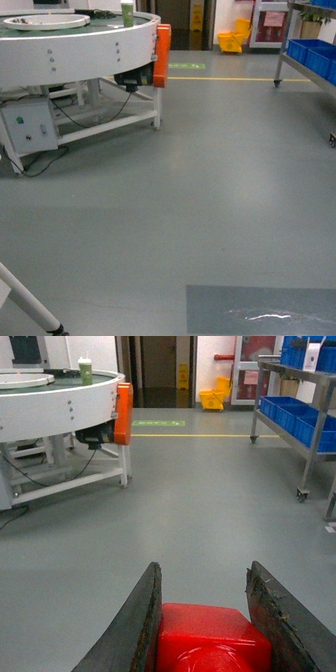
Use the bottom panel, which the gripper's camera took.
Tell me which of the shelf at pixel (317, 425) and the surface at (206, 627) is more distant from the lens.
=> The shelf at pixel (317, 425).
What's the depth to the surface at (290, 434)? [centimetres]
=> 244.4 centimetres.
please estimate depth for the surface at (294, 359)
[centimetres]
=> 259.1 centimetres.
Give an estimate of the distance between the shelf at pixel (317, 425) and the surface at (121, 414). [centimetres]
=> 134.4 centimetres.
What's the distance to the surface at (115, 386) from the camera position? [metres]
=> 2.024 metres.
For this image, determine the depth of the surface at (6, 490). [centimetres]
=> 178.7 centimetres.
